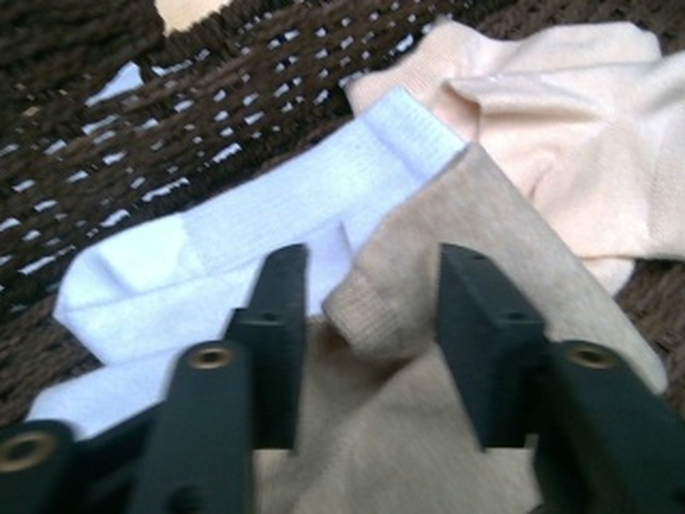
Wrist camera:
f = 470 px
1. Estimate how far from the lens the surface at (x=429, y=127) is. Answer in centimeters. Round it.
Roughly 17 cm from the viewpoint.
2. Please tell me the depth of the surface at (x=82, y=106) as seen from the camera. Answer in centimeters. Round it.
I'd say 14 cm.
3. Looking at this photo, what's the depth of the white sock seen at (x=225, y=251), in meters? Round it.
About 0.16 m.
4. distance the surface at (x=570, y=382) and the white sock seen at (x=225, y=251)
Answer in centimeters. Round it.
Best guess: 13 cm.
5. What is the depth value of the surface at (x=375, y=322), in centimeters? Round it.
Estimated at 10 cm.
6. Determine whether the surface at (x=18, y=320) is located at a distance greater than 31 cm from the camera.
No
